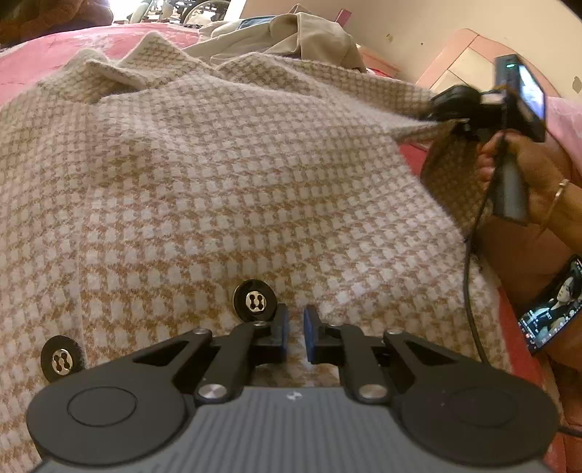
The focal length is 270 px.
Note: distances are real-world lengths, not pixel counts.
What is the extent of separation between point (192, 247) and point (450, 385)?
0.429 ft

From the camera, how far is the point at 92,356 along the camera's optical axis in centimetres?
8.9

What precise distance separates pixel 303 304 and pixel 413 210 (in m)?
0.13

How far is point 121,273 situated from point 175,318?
0.118 ft

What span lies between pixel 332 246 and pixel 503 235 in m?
0.29

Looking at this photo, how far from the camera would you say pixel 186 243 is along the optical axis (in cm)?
13.6

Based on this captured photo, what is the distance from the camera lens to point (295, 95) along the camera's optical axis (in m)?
0.25

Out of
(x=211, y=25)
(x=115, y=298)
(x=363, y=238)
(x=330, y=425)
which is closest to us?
(x=330, y=425)

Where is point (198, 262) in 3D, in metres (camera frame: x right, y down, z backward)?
(-0.050, 0.009, -0.135)

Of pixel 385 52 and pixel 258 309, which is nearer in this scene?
pixel 258 309

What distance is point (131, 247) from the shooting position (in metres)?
0.12

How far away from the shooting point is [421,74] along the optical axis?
1127 mm

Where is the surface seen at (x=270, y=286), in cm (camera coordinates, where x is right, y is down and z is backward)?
(-1.4, 2.3, -15.2)

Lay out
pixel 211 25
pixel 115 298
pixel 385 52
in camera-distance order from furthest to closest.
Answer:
pixel 385 52
pixel 211 25
pixel 115 298

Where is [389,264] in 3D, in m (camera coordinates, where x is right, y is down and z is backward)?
(0.065, 0.012, -0.177)

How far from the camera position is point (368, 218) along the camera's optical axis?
201 mm

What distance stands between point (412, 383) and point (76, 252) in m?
0.16

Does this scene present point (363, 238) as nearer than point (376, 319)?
No

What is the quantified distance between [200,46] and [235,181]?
12.54 inches

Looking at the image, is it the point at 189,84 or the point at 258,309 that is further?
the point at 189,84

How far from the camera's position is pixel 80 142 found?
15.0 centimetres

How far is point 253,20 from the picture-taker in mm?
357

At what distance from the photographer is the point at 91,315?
9.8cm
